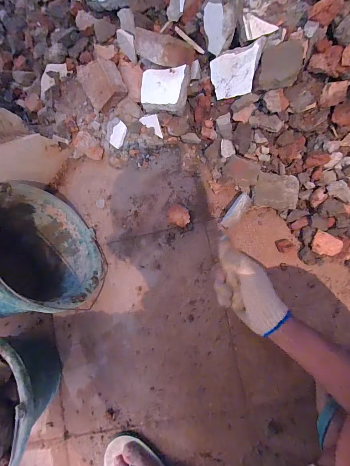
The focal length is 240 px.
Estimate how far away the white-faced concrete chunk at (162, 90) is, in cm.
52.0
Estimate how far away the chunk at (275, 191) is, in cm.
52.9
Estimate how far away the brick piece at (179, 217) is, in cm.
56.7
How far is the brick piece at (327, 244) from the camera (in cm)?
50.7
